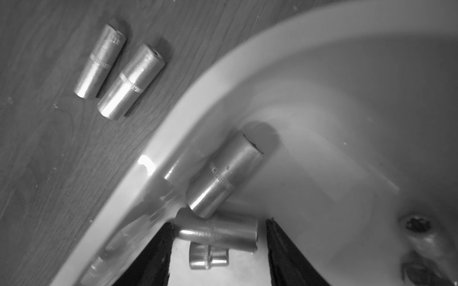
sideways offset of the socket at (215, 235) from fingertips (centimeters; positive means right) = -0.5
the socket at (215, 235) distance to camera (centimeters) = 8.9
